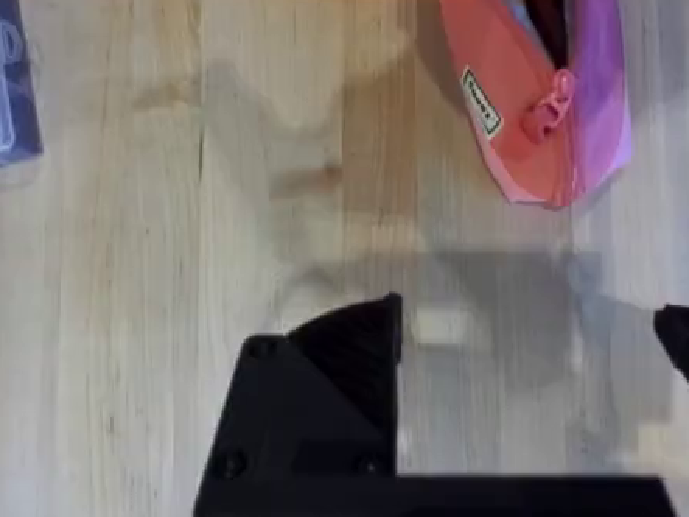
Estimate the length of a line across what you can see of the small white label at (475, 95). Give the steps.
Actual size ≈ 3.6 cm
Edge pixels: (463, 75), (497, 132)
Apparent size = sqrt((497 - 463)^2 + (132 - 75)^2) = 66 px
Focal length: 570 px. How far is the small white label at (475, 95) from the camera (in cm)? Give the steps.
Distance from the camera = focal length * actual size / apparent size = 570 * 3.6 / 66 = 31.1 cm
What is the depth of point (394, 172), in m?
0.346
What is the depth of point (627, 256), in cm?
33.0
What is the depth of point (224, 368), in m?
0.347
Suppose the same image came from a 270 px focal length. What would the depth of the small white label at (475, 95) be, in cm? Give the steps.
Distance from the camera = focal length * actual size / apparent size = 270 * 3.6 / 66 = 14.7 cm
